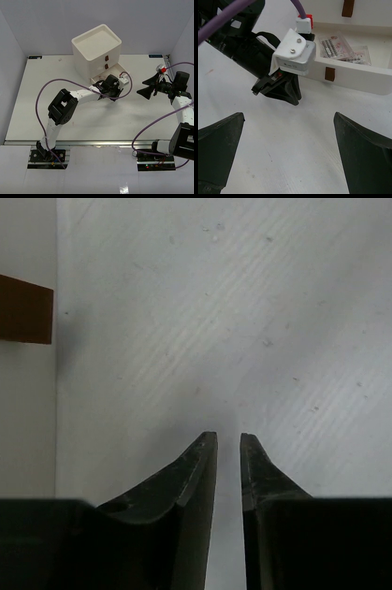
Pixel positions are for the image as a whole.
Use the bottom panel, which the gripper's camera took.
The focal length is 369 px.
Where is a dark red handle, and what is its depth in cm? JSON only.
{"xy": [6, 305], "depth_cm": 11.5}
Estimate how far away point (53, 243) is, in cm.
15.6
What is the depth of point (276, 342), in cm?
17.2
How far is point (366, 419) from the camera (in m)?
0.179
